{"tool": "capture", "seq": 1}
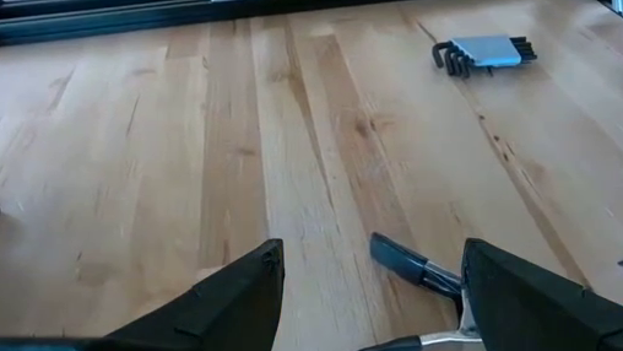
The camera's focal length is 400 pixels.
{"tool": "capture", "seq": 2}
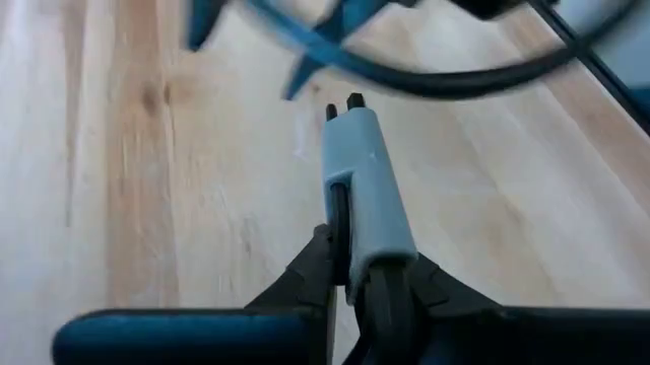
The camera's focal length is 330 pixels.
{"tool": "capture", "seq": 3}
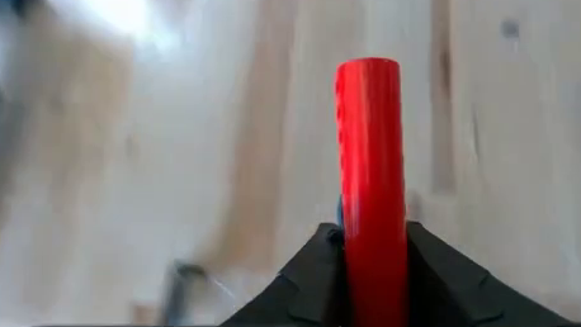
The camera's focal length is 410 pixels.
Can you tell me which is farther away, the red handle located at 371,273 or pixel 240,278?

pixel 240,278

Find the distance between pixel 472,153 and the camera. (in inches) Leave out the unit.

6.8

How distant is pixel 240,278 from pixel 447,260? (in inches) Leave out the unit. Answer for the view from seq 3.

5.7

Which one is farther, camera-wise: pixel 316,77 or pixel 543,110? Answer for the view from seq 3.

pixel 316,77

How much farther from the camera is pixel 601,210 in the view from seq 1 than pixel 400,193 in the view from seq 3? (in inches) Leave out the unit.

6.3

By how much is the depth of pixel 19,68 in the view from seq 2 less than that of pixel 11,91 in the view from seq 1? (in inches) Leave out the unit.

8.2

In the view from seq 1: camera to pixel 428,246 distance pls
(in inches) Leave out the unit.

9.3

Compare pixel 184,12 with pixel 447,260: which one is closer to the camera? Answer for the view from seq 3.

pixel 447,260

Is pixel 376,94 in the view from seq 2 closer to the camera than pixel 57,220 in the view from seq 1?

yep

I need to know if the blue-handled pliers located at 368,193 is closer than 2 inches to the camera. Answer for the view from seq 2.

nope

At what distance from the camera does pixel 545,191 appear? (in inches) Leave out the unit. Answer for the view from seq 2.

7.7

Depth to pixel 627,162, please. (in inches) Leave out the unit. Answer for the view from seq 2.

8.6

